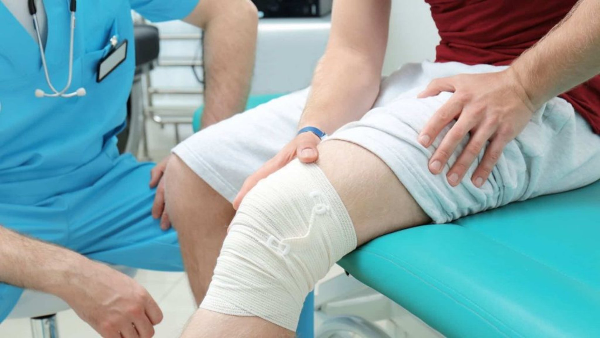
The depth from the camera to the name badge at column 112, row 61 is 154.9 centimetres.
